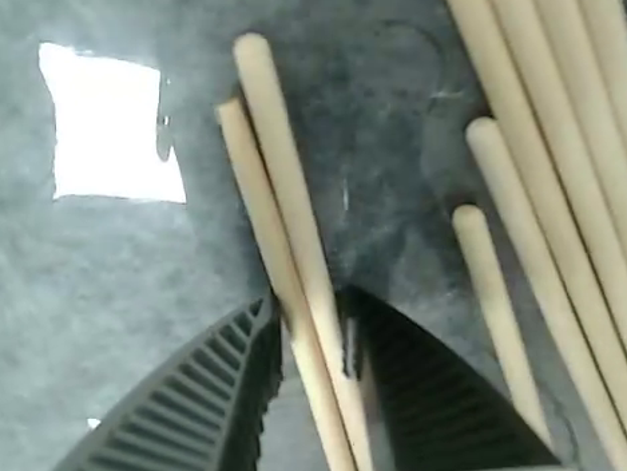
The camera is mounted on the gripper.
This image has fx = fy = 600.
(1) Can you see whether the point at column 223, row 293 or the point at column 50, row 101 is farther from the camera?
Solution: The point at column 223, row 293.
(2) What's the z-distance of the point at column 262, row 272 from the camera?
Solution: Approx. 0.118 meters.
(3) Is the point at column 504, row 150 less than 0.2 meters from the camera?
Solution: Yep.
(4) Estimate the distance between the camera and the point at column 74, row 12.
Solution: Approx. 0.091 meters.
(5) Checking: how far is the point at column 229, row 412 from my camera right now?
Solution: Approx. 0.093 meters.
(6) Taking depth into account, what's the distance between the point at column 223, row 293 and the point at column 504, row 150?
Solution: Approx. 0.060 meters.
